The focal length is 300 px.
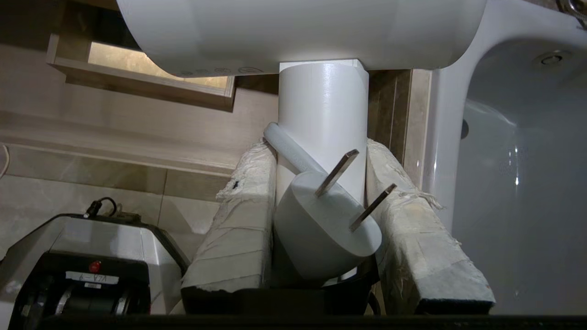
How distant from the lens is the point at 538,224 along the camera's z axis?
3.097 ft

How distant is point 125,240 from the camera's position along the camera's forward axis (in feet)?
2.579

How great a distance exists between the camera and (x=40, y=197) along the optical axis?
3.109ft

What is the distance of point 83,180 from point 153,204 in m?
0.236

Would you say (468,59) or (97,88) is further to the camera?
(97,88)

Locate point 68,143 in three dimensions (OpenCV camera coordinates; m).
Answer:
(-0.578, -0.053, 0.753)

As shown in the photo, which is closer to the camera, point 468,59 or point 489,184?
point 468,59

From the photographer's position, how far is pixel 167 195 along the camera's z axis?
1.036 m

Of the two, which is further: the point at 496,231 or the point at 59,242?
the point at 496,231

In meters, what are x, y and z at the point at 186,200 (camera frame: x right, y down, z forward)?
(-0.382, 0.126, 1.050)

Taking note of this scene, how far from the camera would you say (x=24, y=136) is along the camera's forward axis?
0.738 meters

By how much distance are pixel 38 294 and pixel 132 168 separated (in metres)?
0.423

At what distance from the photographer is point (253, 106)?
867mm

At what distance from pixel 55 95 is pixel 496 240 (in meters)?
1.393

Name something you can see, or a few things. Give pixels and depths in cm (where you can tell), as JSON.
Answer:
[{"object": "bathtub", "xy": [514, 151], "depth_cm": 101.8}, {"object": "hair dryer", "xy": [321, 110]}]

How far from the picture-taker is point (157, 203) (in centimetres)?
102.9

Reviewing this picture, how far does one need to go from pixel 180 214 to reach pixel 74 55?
563 mm

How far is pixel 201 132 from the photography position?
83.2 centimetres
